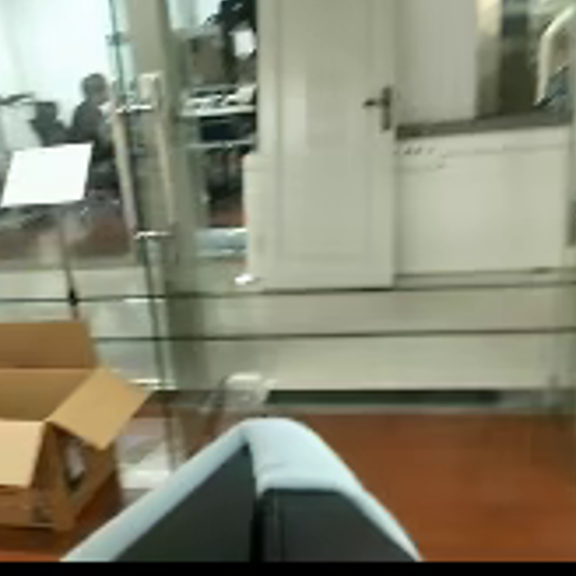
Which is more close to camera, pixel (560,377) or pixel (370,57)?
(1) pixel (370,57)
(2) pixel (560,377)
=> (1) pixel (370,57)
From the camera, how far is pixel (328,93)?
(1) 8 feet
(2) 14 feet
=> (1) 8 feet
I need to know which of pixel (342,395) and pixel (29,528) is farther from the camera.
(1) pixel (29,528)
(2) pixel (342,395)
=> (2) pixel (342,395)
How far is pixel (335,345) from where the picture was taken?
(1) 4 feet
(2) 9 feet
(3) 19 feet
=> (2) 9 feet
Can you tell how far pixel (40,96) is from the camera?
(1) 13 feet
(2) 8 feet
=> (2) 8 feet
